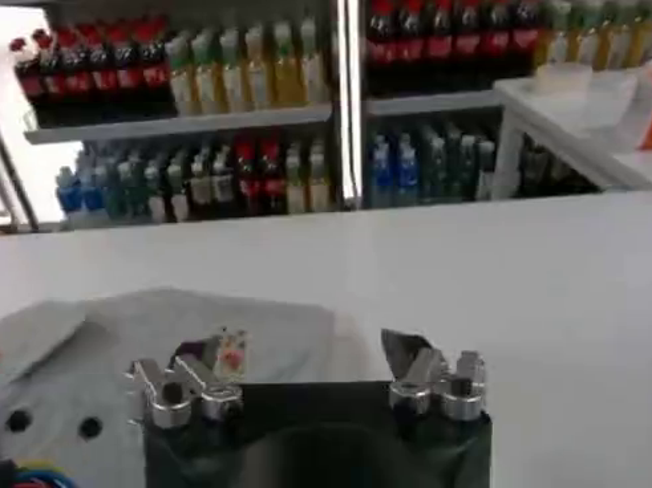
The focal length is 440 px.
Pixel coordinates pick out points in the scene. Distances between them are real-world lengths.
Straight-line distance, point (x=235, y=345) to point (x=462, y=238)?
Somewhere around 0.265 metres.
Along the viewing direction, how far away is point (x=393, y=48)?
1.157 metres, roughly.
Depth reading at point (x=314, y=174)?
I'd estimate 1.304 metres.
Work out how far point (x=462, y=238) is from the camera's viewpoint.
0.474 metres, roughly.
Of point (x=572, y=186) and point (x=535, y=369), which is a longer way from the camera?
Point (x=572, y=186) is deeper.
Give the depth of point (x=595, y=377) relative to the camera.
I'd say 0.313 metres.
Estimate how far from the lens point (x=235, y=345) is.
About 0.349 metres.
